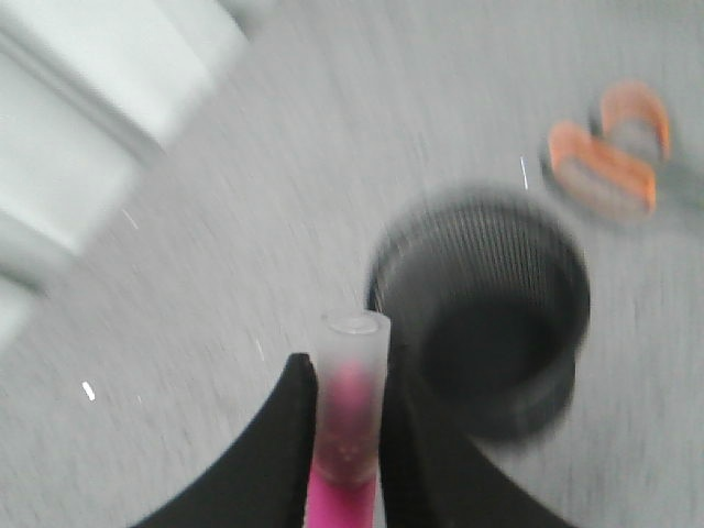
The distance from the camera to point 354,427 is 10.2cm.
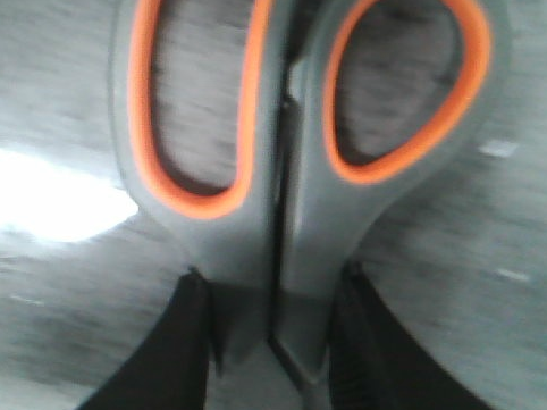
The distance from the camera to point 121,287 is 13.0cm.
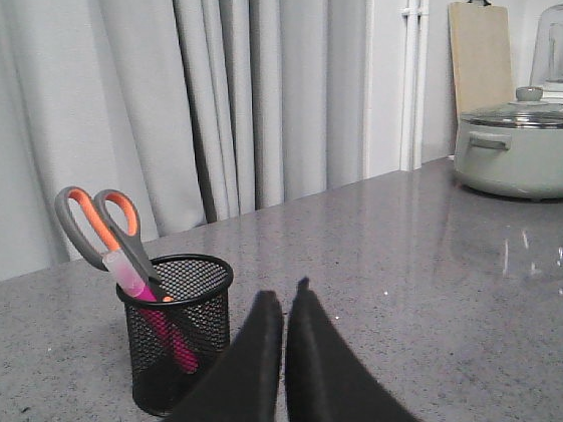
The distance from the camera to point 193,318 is 36.8cm.
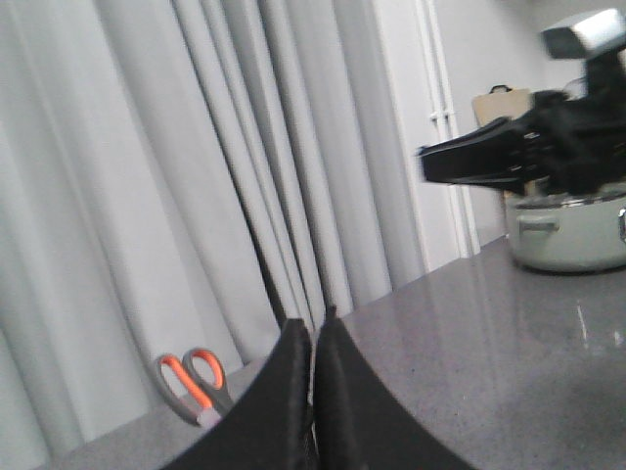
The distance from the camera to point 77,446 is 63.2cm.
